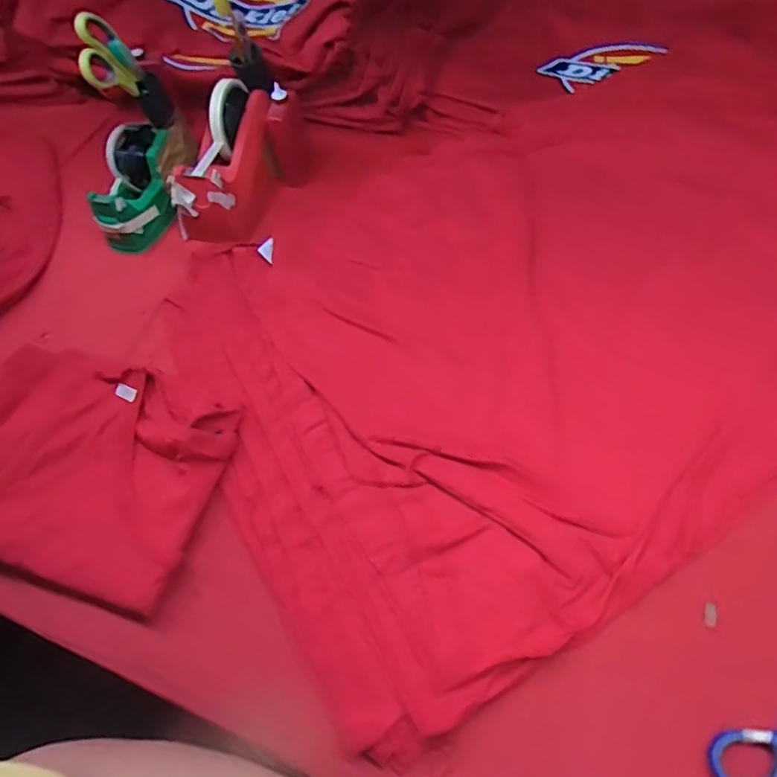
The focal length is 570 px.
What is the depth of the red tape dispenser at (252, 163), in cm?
66.6
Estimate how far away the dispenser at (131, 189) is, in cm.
67.5
